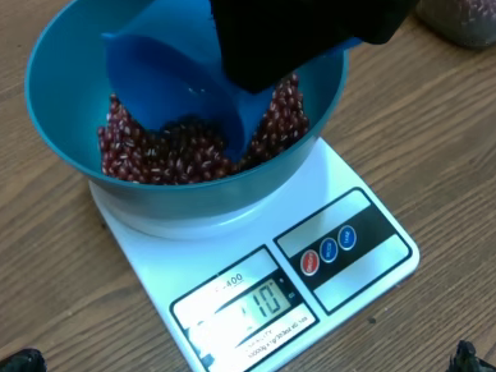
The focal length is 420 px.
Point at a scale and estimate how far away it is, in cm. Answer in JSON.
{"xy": [258, 275], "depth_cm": 24.6}
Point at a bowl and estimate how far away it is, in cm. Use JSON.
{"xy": [65, 77], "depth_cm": 24.0}
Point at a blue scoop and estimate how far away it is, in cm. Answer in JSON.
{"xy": [170, 85], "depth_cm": 20.6}
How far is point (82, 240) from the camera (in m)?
0.283
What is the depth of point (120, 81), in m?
0.215
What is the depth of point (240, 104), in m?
0.191
